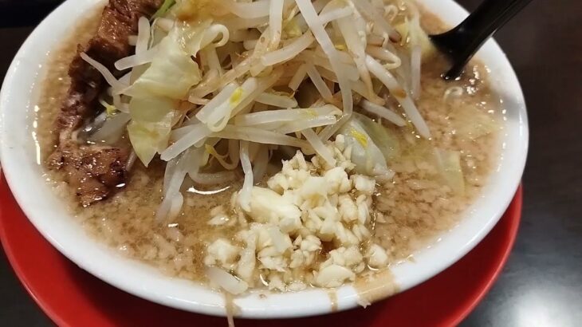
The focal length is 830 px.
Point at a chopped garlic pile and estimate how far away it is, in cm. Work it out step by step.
Location: (301, 229)
Endpoints: (210, 278), (375, 186)
Size in the image = sqrt((375 - 210)**2 + (278 - 186)**2) = 189 px
Physical size ~ 7.0 cm
Distance from the camera = focal length * physical size / size in the image = 830 * 7.0 / 189 = 30.7 cm
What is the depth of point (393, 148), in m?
0.35
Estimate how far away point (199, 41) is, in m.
0.33
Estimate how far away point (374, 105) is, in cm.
35.6
